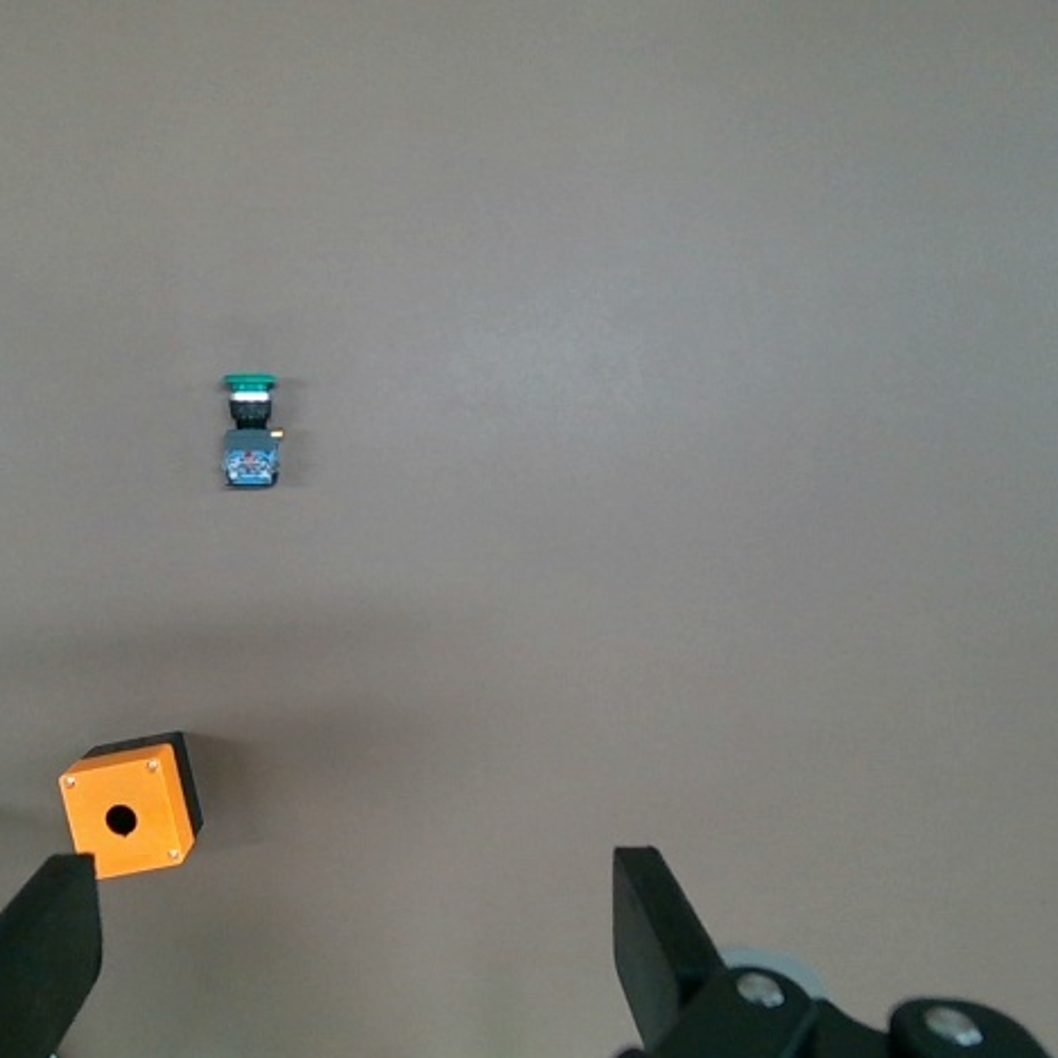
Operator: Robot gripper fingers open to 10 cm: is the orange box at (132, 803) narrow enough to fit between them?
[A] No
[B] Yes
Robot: [B] Yes
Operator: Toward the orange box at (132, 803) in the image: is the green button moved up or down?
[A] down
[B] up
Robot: [A] down
